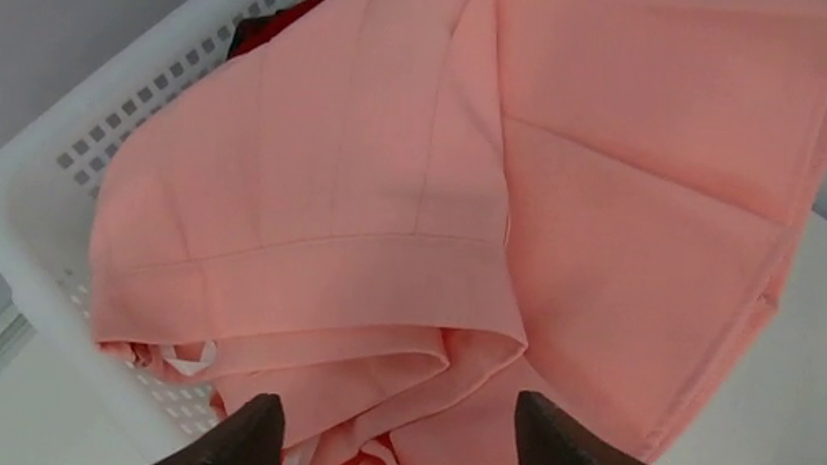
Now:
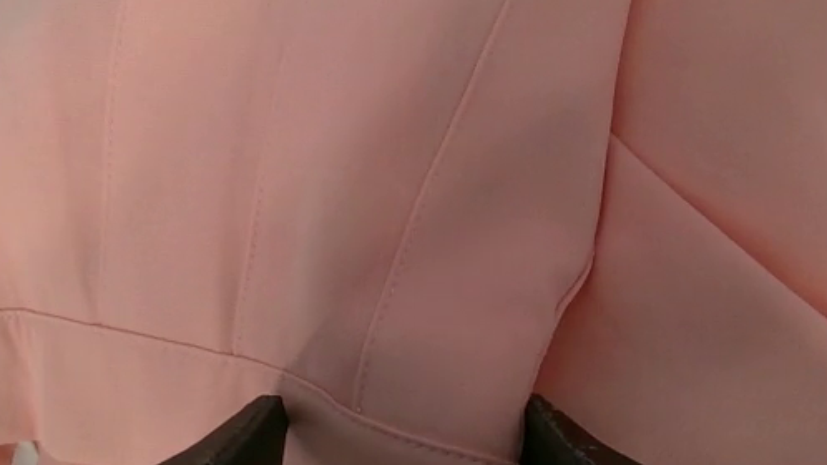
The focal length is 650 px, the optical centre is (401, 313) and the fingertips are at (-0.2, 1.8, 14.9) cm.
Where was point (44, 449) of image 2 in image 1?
[222, 339]
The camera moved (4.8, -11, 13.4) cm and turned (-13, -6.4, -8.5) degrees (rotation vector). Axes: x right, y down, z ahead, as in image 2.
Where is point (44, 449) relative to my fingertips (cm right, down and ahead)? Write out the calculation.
Match in image 1: (222, 339)
Lens distortion: small
Without the rotation = (222, 339) rotated by (13, 6.4, 8.5) degrees = (304, 170)
Shift in y = 170 − 449 = -279 px
Pixels from centre = 170 − 313 = -143 px
Depth = (focal length × move down − pixels from centre × move ahead) ÷ shift = (650 × (-11) − (-143) × 13.4) ÷ (-279) = (-7150 − (-1916.2)) ÷ (-279) = -5233.8 ÷ (-279) = 18.8 cm
Right of the camera ≈ -10.5 cm
Down from the camera ≈ 4.0 cm
From the fingertips = (right, down, depth) − fingertips = (-10.5, 4.0, 18.8) − (-0.2, 1.8, 14.9) = (-10.3, 2.2, 3.9) cm
Would the fingertips close on that exact spot? no
